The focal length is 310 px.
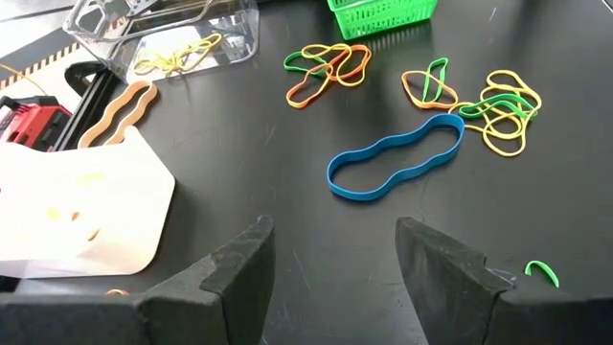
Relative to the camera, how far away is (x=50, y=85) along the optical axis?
7.111 ft

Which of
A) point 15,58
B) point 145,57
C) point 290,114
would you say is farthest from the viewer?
point 15,58

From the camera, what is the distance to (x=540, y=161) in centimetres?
29.0

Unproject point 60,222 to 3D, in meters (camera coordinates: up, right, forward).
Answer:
(-0.055, -0.288, 0.356)

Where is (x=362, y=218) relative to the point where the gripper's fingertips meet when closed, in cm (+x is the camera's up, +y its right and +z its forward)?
(-2.3, 4.1, 18.8)

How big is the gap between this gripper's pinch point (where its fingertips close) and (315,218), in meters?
0.200

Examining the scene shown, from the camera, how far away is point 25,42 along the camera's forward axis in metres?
2.608

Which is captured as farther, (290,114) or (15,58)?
(15,58)

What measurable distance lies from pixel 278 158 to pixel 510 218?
9.30 inches

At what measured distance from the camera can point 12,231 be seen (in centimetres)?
33.3

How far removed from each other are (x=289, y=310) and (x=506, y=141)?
0.867 feet

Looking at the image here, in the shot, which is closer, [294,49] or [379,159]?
[379,159]

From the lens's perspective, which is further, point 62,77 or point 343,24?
point 62,77

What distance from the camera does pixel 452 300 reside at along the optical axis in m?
0.069

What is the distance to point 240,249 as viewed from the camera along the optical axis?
0.258ft

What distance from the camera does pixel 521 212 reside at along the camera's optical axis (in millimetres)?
269

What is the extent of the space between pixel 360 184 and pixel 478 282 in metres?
0.257

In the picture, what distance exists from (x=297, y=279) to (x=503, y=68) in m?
0.330

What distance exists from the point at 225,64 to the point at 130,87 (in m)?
0.151

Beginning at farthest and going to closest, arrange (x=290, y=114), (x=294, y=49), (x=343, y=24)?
(x=294, y=49), (x=343, y=24), (x=290, y=114)

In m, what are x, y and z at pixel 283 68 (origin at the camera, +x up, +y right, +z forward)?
(0.152, -0.036, 0.442)

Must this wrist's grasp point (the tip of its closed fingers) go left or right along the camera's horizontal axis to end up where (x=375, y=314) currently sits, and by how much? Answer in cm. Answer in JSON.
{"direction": "right", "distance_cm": 4.4}

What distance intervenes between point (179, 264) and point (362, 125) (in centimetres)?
24.7

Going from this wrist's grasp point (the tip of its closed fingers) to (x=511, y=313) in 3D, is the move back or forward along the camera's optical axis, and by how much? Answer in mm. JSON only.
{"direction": "back", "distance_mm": 58}

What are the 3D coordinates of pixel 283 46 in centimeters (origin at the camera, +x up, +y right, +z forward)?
(19.6, -4.0, 47.0)

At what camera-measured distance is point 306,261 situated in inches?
11.32

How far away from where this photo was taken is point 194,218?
13.30 inches
